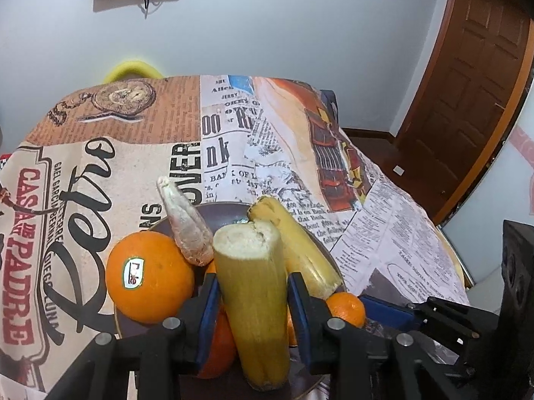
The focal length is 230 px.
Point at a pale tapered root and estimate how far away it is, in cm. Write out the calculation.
Location: (187, 226)
Endpoints: (171, 229), (198, 211)
Apparent size = √((198 − 171)² + (229 − 211)²) = 32 px
Real size ≈ 1.9 cm
Depth = focal length × real size / apparent size = 230 × 1.9 / 32 = 13.7 cm
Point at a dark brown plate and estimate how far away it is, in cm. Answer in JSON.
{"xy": [225, 397], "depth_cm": 12.6}
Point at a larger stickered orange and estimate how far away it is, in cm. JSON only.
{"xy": [149, 277], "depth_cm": 13.1}
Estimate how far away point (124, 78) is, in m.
0.838
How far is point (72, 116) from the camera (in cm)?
27.8
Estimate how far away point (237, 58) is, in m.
1.011
